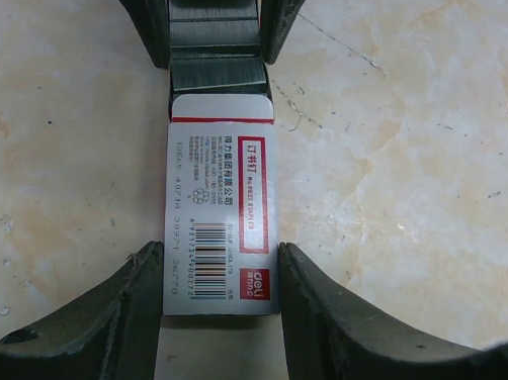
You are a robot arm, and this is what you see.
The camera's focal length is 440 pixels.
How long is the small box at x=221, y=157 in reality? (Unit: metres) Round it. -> It measures roughly 0.08 m.
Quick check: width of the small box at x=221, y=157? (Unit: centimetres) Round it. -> Best guess: 4 cm.
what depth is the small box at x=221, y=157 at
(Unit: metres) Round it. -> Estimated at 0.15 m.
